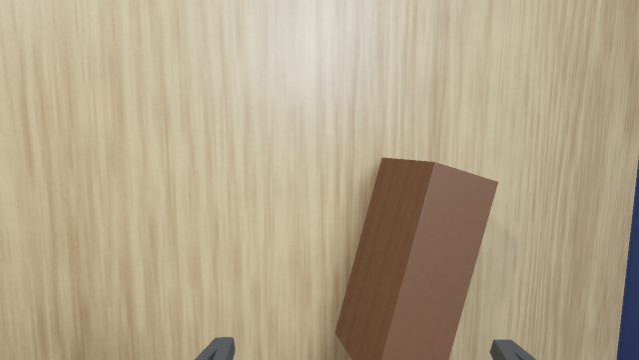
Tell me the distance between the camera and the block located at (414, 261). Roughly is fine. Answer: 9 inches
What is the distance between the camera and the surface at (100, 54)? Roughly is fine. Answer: 9 inches
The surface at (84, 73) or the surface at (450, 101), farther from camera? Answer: The surface at (450, 101)
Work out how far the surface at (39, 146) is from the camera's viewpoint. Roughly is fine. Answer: 8 inches
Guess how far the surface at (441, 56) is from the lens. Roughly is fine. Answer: 12 inches
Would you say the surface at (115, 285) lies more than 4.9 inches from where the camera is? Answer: Yes
